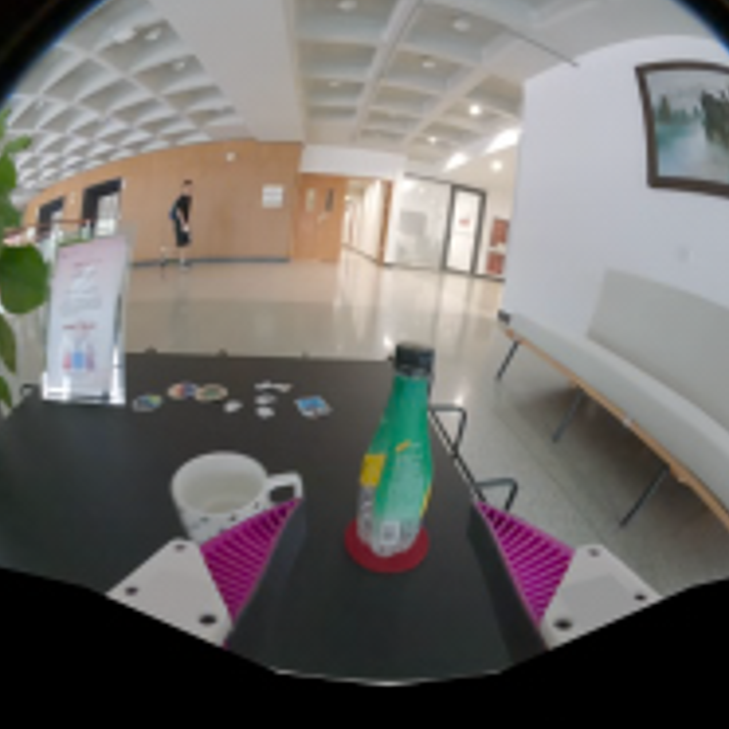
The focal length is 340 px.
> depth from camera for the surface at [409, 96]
4198 mm
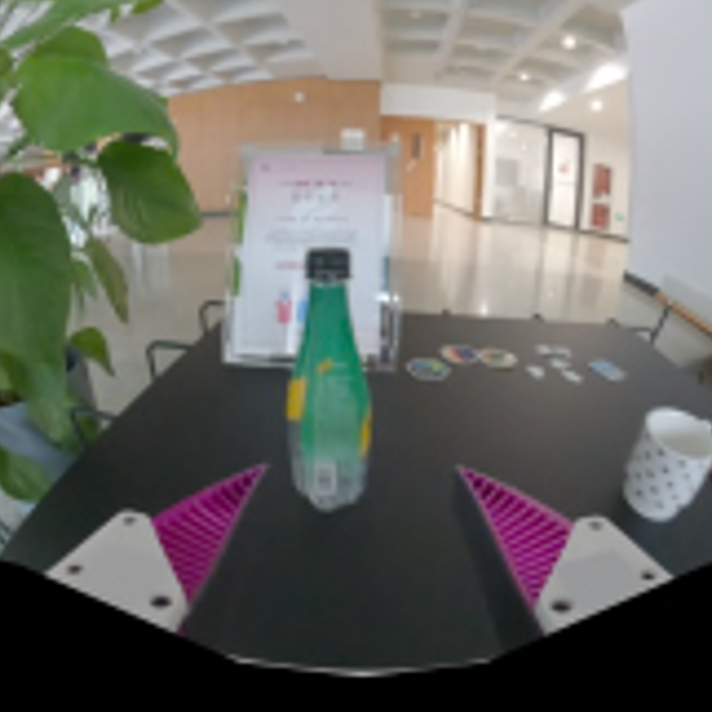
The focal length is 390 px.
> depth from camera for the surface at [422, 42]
4430 mm
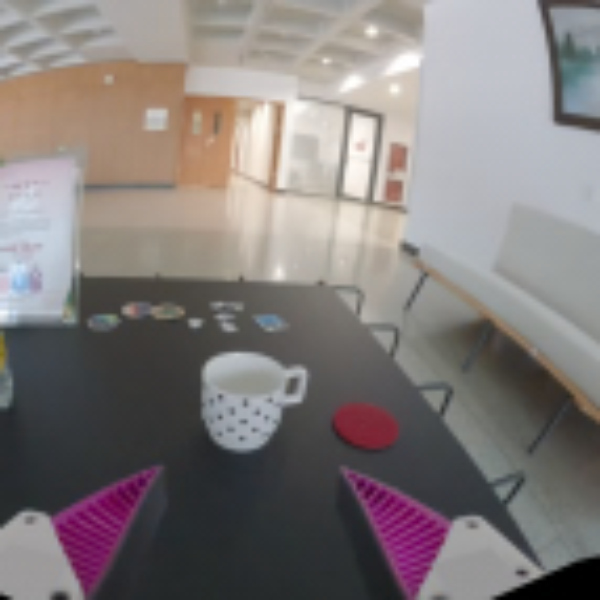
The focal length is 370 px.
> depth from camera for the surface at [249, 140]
7412 mm
